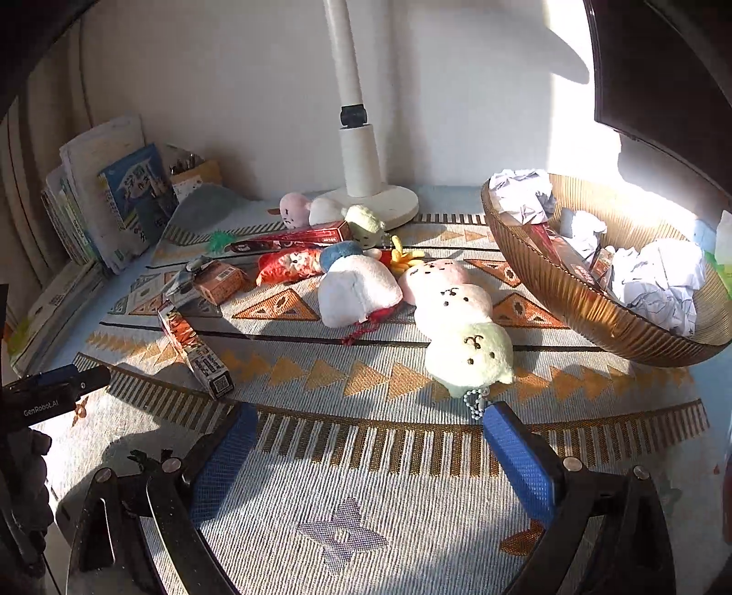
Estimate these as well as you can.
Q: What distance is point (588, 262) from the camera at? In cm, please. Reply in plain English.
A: The camera is separated from point (588, 262) by 18.4 centimetres.
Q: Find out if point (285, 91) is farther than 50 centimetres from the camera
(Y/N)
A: N
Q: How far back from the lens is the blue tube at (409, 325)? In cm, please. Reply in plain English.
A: I don't see any blue tube in this image.
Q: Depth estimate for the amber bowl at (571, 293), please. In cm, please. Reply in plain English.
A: The distance from the camera to the amber bowl at (571, 293) comes out to 11.6 centimetres.
